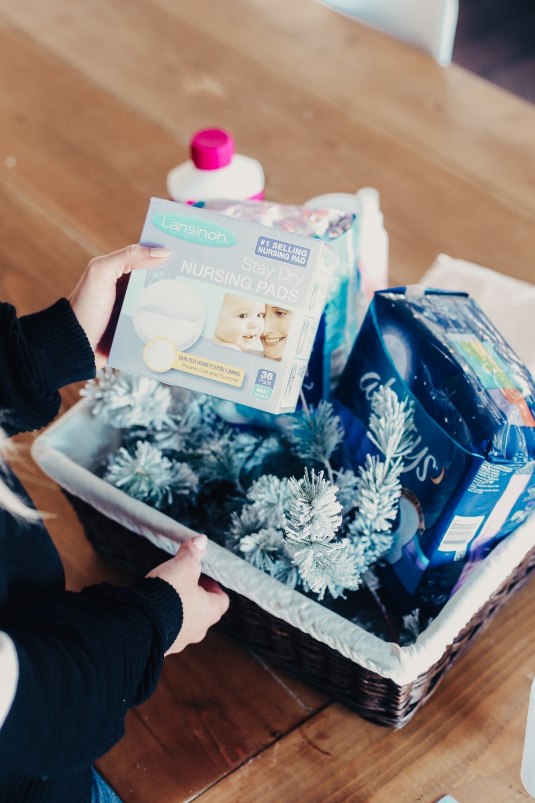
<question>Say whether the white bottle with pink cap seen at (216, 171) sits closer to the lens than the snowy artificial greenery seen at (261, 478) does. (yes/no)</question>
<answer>No.</answer>
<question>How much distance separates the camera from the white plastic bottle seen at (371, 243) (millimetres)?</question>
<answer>972 mm.</answer>
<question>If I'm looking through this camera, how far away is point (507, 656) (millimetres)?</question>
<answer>866 mm.</answer>
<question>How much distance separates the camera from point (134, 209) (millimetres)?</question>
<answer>1249 mm.</answer>
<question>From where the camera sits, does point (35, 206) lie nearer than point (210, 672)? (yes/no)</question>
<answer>No.</answer>
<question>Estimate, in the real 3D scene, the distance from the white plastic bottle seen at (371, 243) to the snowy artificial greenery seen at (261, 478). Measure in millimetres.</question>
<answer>280 mm.</answer>
